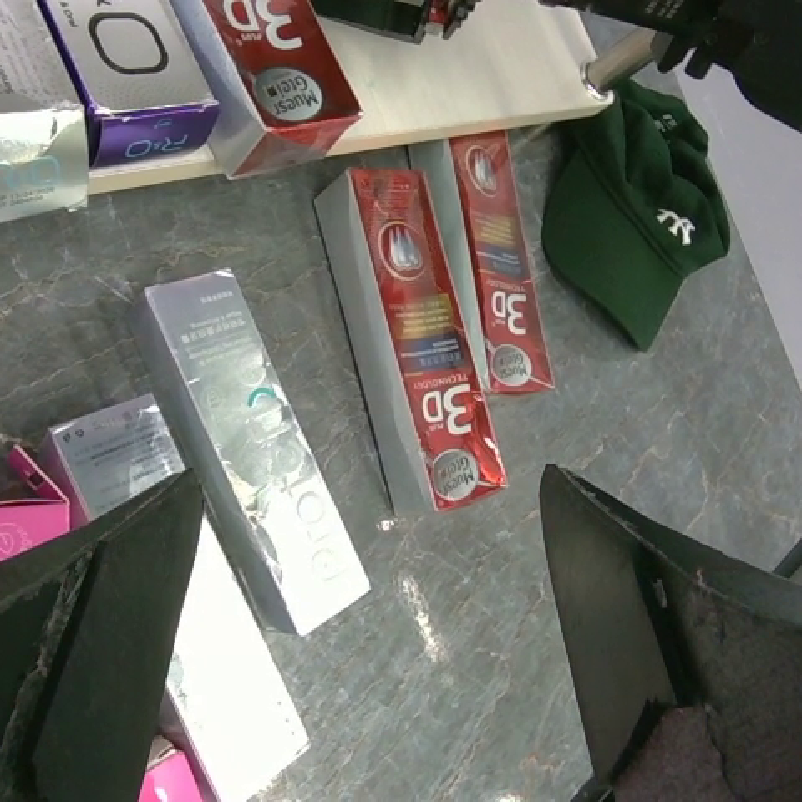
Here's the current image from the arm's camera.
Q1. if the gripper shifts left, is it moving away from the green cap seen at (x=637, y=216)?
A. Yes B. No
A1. A. Yes

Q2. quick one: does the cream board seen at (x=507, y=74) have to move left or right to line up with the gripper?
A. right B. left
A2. B. left

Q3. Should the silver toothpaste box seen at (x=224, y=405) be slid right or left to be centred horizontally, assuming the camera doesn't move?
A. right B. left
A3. A. right

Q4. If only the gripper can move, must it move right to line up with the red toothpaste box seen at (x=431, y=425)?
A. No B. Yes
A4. B. Yes

